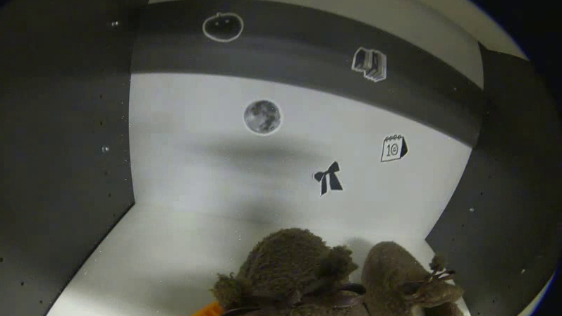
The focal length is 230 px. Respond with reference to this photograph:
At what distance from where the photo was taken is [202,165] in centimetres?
25.0

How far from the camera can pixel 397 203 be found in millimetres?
297

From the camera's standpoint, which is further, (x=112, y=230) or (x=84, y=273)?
(x=112, y=230)

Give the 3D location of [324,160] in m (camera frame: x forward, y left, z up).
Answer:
(0.260, -0.051, -0.002)

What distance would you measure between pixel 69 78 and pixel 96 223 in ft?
0.55

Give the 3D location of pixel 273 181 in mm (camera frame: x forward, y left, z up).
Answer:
(267, 8, -32)

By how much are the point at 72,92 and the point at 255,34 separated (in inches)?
6.84

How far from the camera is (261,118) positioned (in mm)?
233

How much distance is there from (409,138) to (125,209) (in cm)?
37.7

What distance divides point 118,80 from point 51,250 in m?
0.20

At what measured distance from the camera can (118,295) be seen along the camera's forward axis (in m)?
0.12

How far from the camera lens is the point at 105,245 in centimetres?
17.4

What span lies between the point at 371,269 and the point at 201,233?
7.97 inches

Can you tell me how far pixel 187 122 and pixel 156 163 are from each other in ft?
0.24

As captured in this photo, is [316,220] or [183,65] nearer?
[183,65]

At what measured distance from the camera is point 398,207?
299mm

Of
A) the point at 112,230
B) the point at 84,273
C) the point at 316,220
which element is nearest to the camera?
the point at 84,273

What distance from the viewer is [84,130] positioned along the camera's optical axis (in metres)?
0.14

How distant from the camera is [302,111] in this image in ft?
0.77

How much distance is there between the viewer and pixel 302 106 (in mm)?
231

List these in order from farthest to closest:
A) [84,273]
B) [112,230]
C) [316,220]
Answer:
[316,220] → [112,230] → [84,273]

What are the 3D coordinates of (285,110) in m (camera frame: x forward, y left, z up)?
(0.232, -0.006, 0.057)
